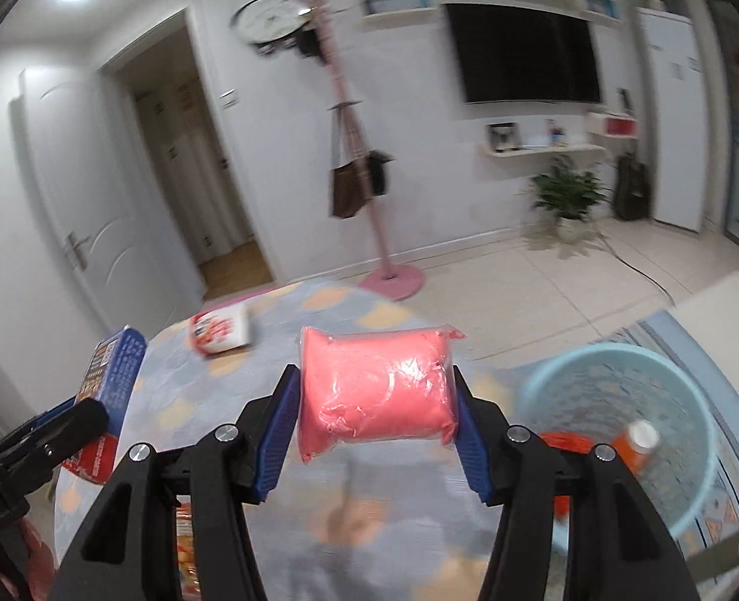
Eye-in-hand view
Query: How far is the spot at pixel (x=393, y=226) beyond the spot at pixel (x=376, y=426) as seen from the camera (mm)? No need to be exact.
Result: About 1723 mm further away.
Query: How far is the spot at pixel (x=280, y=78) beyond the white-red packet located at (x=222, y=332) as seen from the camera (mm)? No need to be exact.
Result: About 959 mm further away.
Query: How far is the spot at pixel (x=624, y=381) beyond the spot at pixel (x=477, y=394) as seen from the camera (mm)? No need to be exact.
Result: About 75 mm further away.
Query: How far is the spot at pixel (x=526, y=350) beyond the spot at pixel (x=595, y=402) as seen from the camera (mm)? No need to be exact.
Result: About 797 mm further away.
